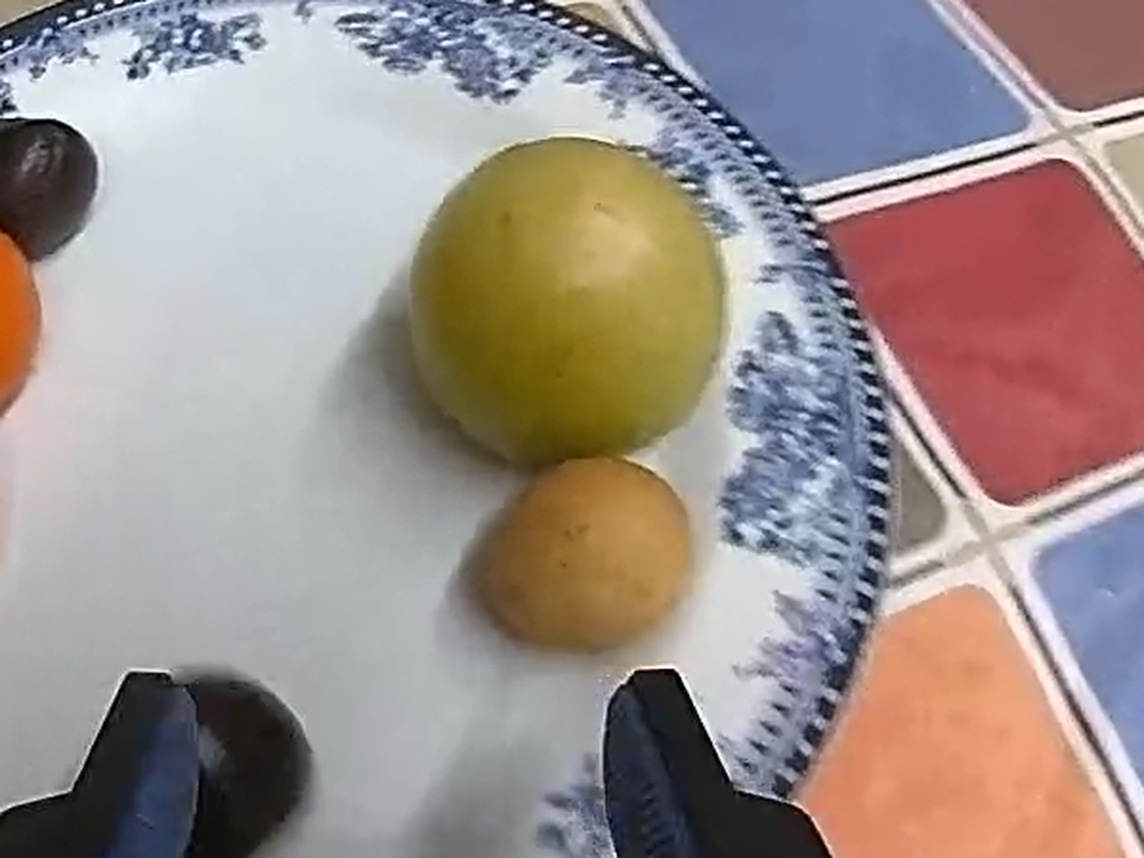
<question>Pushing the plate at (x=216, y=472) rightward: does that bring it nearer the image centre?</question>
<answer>yes</answer>
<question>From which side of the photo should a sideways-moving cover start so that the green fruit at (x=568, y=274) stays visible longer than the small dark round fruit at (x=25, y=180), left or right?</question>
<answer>left</answer>
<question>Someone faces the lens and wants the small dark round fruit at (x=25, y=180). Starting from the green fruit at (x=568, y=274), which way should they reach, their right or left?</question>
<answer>right</answer>
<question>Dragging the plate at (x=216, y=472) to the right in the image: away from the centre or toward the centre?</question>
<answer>toward the centre</answer>
